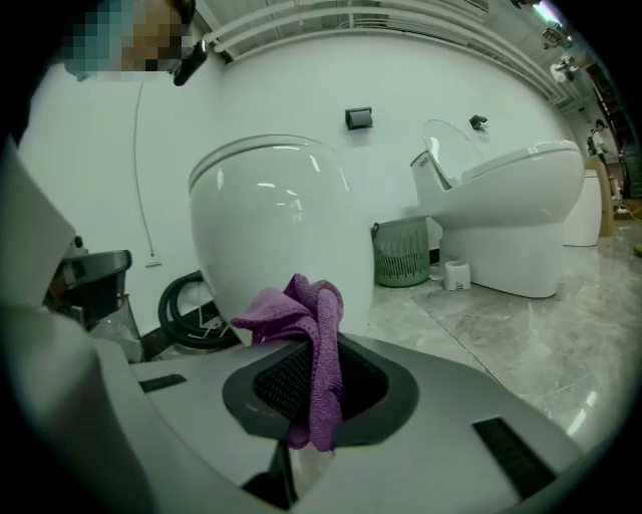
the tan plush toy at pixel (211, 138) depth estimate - not found
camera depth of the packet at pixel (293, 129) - no packet in this image
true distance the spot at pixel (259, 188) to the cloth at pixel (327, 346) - 17.4 cm
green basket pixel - (401, 252)
